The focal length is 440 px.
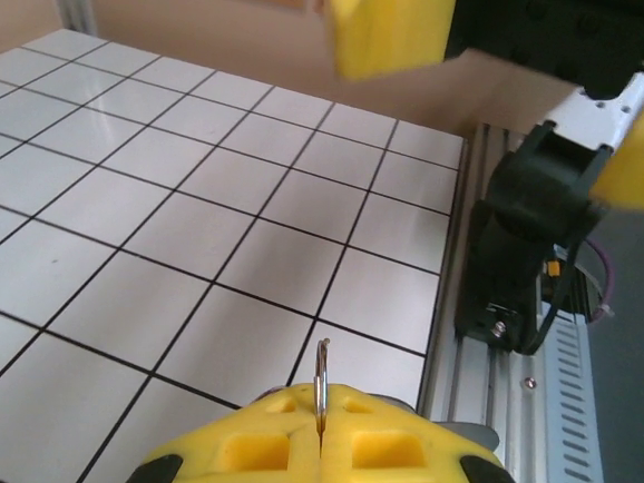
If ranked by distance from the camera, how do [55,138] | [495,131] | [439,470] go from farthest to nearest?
[495,131] > [55,138] > [439,470]

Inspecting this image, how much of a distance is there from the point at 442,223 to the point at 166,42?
59.3 centimetres

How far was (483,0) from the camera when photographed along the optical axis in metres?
0.144

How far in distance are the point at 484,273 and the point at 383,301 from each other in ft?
0.347

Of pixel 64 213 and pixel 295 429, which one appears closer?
pixel 295 429

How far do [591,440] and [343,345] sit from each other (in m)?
0.203

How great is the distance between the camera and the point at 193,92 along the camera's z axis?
64.5cm

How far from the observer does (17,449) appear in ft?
0.923

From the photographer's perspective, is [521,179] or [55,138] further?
[55,138]

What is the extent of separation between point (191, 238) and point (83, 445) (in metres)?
0.206

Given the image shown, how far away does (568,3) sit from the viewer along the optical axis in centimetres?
13.1

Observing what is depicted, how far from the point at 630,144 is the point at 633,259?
52.8cm

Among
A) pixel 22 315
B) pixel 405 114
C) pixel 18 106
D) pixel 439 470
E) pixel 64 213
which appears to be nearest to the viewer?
pixel 439 470

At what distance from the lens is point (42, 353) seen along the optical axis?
330 mm

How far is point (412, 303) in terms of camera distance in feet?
1.358

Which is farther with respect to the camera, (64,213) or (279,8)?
(279,8)

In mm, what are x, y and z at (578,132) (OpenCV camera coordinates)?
(199, -84, 346)

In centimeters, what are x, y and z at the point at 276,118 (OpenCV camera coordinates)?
(-6.4, -17.3, 62.1)

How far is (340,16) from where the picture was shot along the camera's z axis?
0.093 m

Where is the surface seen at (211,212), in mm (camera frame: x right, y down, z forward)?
(-118, -31, 468)

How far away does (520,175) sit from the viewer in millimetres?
352

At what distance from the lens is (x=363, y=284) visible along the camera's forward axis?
1.388ft

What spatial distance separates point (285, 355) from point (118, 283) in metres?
0.164
